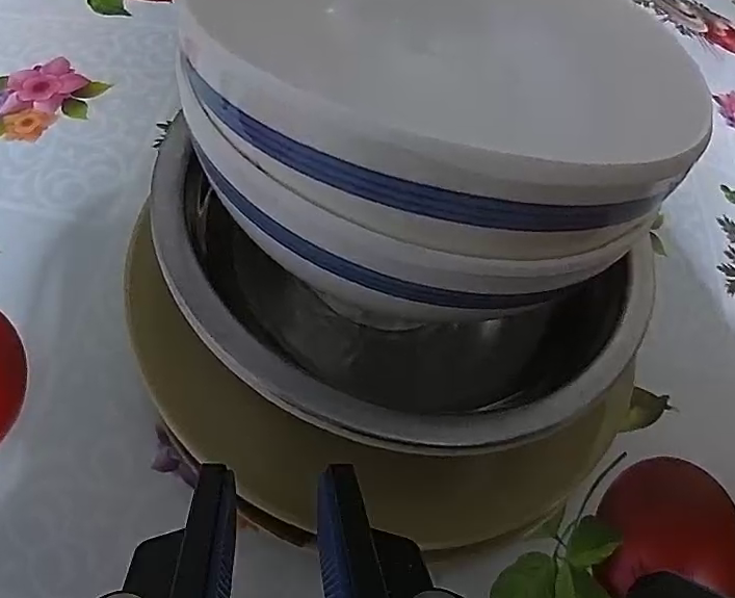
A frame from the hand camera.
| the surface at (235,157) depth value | 10 centimeters |
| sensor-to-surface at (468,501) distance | 15 centimeters |
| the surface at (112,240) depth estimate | 20 centimeters |
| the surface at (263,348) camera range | 13 centimeters |
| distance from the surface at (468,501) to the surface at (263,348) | 6 centimeters |
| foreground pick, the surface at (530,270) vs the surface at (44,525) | The surface at (530,270) |
